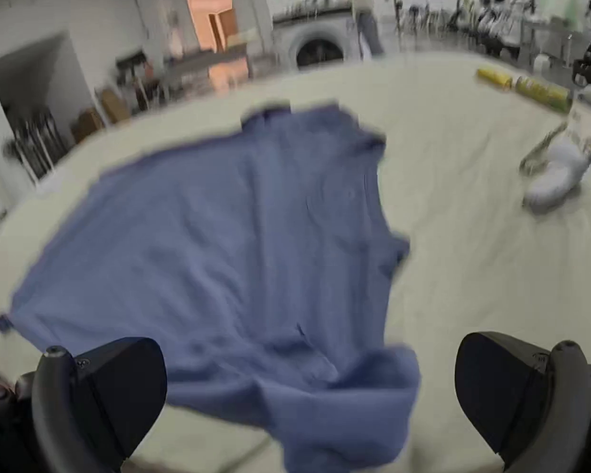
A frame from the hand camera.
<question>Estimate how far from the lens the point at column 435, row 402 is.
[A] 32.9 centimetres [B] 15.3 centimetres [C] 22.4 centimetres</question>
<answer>B</answer>
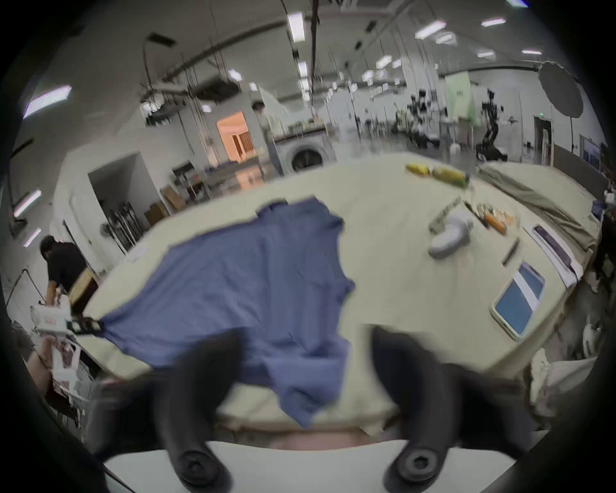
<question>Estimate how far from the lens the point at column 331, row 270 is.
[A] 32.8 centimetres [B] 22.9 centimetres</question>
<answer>A</answer>
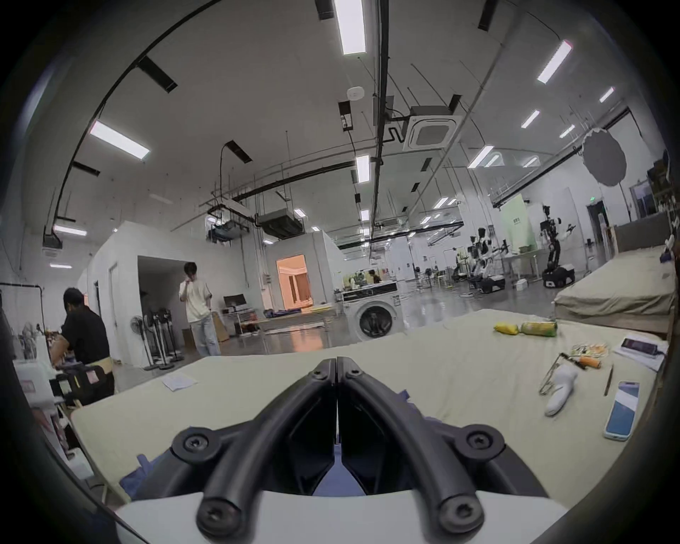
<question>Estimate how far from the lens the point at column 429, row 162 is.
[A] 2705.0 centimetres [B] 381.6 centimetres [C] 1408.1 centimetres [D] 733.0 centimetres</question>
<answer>D</answer>
